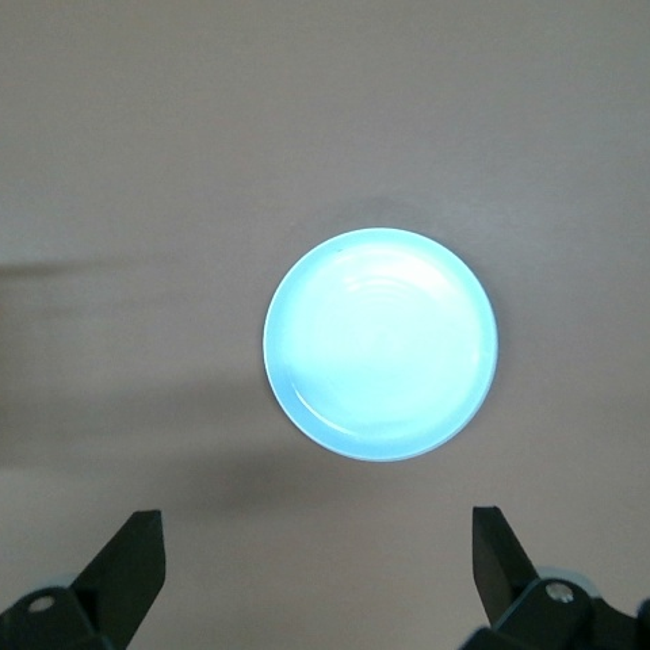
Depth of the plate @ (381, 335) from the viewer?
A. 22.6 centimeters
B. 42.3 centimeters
B
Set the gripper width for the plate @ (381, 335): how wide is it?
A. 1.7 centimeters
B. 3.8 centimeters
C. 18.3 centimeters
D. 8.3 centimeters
C
